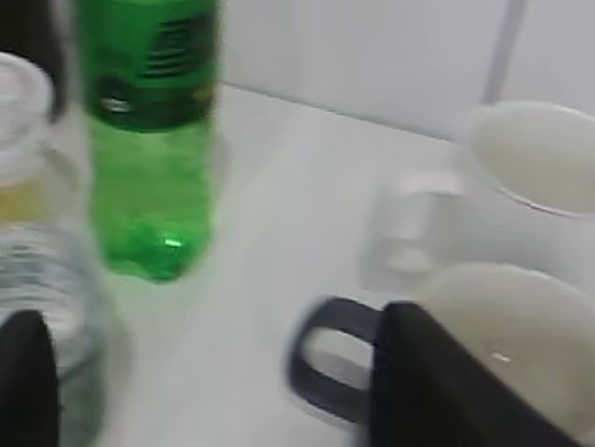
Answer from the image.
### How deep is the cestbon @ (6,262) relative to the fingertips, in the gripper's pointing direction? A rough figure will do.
11 cm

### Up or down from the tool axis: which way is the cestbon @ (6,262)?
down

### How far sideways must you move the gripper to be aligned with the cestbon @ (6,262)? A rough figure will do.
left by 6 cm

